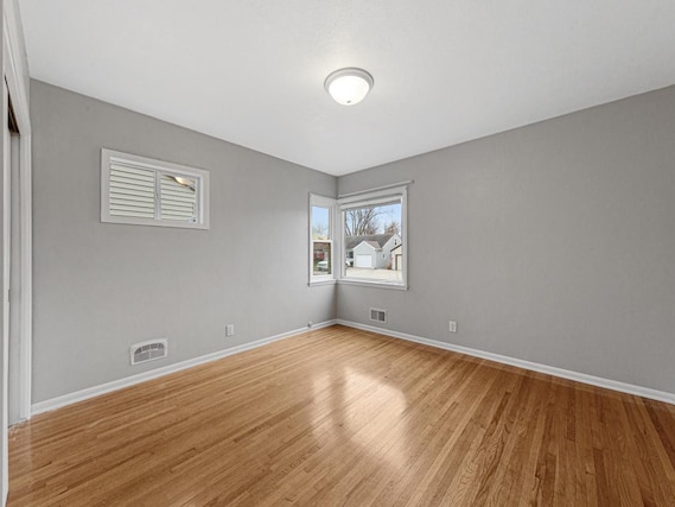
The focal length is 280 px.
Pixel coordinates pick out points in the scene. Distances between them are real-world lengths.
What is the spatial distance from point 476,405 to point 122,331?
3.21 metres

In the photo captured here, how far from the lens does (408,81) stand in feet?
7.67

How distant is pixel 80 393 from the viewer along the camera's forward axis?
7.55ft

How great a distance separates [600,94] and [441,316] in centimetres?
269

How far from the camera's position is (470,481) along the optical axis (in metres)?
1.62

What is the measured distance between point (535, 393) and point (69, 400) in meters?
4.00

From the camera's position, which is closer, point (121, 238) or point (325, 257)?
point (121, 238)

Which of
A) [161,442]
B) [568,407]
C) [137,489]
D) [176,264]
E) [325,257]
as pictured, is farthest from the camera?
[325,257]

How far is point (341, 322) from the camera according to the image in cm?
488

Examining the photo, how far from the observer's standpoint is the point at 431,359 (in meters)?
3.39

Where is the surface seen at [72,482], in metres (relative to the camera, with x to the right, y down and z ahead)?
(-1.47, 1.27, 1.50)

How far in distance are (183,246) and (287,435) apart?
7.08 ft

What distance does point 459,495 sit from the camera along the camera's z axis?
1531 millimetres

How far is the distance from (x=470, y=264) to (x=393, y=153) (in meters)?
1.79

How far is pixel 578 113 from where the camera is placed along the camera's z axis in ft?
9.43

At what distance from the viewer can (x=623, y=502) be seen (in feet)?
5.04

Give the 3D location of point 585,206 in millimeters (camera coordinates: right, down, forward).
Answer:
(2377, -461, 2850)

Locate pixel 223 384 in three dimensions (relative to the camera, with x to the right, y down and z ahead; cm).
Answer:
(-110, 124, 265)

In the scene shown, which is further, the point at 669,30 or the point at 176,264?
the point at 176,264

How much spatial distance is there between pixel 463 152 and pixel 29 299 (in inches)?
176

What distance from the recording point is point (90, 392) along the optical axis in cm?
236

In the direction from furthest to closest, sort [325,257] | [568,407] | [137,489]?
[325,257]
[568,407]
[137,489]
